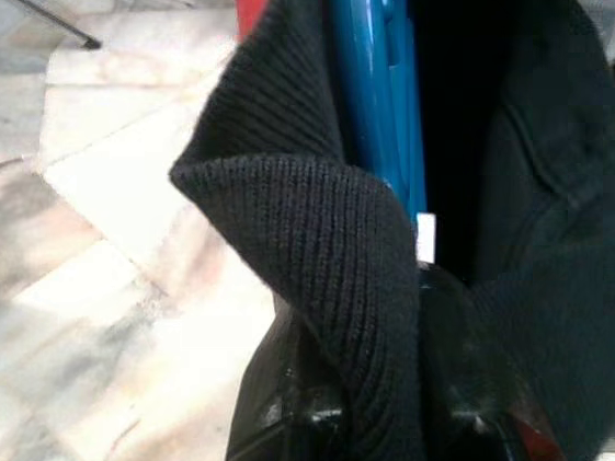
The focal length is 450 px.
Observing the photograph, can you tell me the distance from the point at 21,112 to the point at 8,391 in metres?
0.598

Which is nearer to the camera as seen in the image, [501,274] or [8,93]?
[501,274]

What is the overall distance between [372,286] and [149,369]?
0.805 metres

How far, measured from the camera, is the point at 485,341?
6.3 centimetres

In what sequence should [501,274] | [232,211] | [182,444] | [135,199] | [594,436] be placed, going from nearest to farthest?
[232,211]
[594,436]
[501,274]
[182,444]
[135,199]

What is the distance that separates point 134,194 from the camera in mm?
909

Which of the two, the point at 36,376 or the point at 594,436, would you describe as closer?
the point at 594,436

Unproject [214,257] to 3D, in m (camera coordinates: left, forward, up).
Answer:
(0.173, 0.844, -0.052)

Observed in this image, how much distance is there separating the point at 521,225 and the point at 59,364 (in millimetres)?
871

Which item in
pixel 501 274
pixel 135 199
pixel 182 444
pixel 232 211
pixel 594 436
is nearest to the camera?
pixel 232 211

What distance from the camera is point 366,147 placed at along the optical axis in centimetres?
7.6

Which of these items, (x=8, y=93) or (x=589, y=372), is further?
(x=8, y=93)

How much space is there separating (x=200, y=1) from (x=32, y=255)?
2.302 ft

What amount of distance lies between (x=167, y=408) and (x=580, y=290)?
77.4 cm

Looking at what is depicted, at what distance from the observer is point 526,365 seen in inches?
3.44

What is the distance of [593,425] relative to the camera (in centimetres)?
8.4

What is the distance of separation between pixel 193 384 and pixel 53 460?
24.7cm

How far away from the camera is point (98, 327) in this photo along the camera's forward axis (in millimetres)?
813

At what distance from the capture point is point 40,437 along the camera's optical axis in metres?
0.756

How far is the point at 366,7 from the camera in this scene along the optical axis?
0.070 m

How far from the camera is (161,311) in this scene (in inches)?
32.01

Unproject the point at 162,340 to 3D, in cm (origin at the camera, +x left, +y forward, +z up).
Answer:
(25.3, 79.4, -19.2)

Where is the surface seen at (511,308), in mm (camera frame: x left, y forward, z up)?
(-45, 96, -17)
